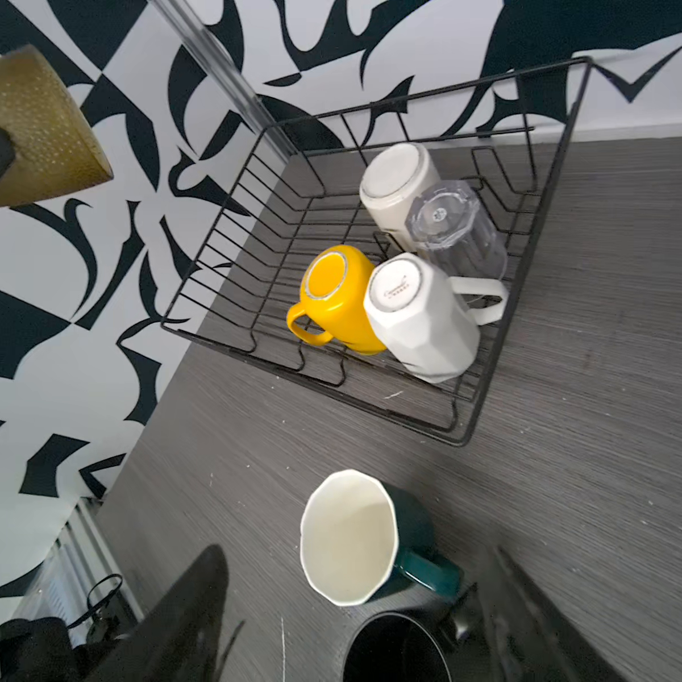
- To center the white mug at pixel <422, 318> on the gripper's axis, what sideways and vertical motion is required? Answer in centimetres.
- 4.6 cm right / 2.6 cm down
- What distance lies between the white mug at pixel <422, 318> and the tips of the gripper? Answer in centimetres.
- 21.3 cm
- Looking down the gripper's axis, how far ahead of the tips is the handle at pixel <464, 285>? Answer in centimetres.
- 23.8 cm
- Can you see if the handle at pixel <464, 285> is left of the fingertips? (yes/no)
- no
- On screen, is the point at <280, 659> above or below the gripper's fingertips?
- below
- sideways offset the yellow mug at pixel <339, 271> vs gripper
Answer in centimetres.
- 2.1 cm left
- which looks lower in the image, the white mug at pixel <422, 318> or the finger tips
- the finger tips
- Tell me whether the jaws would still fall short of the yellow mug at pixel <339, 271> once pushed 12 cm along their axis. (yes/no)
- yes
